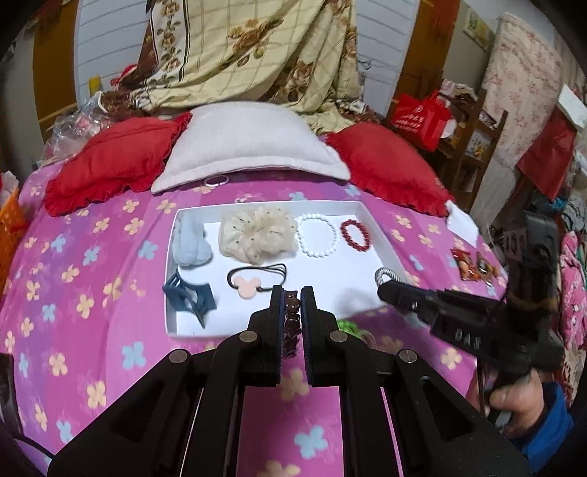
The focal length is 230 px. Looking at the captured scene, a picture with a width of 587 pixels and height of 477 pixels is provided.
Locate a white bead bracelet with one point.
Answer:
(317, 235)

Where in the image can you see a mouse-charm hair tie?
(253, 280)

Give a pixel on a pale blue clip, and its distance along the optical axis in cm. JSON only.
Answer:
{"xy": [190, 244], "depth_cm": 27.4}

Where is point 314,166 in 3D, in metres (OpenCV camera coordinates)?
(0.052, -0.155, 0.459)

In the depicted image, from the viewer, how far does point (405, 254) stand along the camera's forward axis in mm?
379

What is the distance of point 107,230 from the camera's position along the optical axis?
1.021 ft

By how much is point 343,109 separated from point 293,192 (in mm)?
738

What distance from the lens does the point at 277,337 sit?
8.3cm

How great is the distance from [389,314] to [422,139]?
3.349 feet

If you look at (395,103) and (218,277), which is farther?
(395,103)

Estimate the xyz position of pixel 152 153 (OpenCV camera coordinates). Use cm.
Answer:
(-29.6, -18.5, 39.5)

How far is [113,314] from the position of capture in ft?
0.73

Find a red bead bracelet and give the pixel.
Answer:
[355,235]

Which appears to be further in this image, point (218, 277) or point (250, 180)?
point (250, 180)

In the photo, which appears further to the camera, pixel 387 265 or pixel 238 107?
pixel 238 107

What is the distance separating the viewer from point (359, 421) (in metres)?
0.04

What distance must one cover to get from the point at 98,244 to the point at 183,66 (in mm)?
778

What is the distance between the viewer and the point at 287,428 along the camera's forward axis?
183 mm

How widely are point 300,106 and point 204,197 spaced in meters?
0.72

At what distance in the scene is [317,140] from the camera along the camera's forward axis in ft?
1.59

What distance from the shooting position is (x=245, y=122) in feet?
1.43

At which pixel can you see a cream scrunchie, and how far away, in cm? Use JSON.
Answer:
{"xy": [256, 235], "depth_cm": 30.9}
